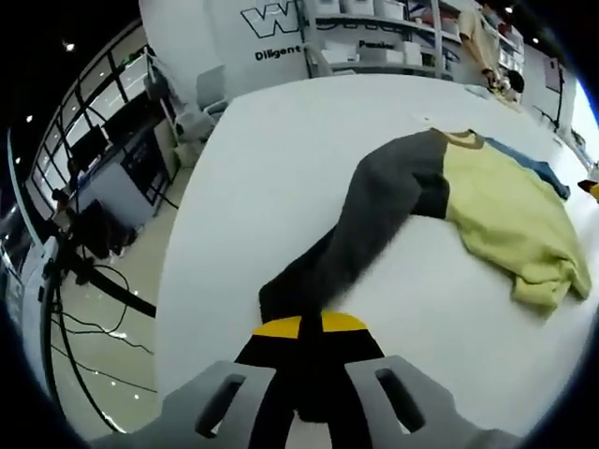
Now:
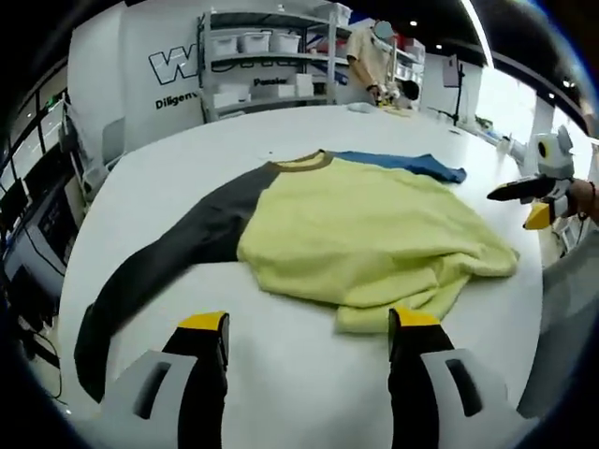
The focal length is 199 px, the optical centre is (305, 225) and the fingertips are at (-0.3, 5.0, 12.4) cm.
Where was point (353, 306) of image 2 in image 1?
[524, 279]
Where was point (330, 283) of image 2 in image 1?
[518, 257]
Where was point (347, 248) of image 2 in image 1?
[526, 232]
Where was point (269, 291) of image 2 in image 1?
[472, 252]
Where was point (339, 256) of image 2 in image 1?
[522, 237]
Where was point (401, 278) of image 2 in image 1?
[545, 267]
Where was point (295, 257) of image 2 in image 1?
[495, 228]
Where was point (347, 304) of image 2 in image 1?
[523, 276]
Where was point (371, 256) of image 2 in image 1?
[539, 244]
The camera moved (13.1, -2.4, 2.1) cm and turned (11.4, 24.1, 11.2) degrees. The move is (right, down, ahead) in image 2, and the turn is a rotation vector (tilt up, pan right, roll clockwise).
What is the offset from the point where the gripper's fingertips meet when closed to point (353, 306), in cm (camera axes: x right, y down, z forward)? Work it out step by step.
Match in image 1: (524, 279)
Lens distortion: too large to triangulate
Depth by eye ≈ 14.9 cm
Right of the camera ≈ 4.0 cm
Down from the camera ≈ 6.5 cm
From the fingertips = (right, down, depth) − fingertips = (4.0, 6.5, 14.9) − (-0.3, 5.0, 12.4) = (4.3, 1.5, 2.5) cm
Is that point where the fingertips would close? no
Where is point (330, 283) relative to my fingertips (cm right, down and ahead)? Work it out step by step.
Match in image 1: (518, 257)
Lens distortion: too large to triangulate
Depth by eye ≈ 16.1 cm
Right of the camera ≈ 2.2 cm
Down from the camera ≈ 4.9 cm
From the fingertips = (right, down, depth) − fingertips = (2.2, 4.9, 16.1) − (-0.3, 5.0, 12.4) = (2.5, -0.1, 3.7) cm
Is that point where the fingertips would close? no
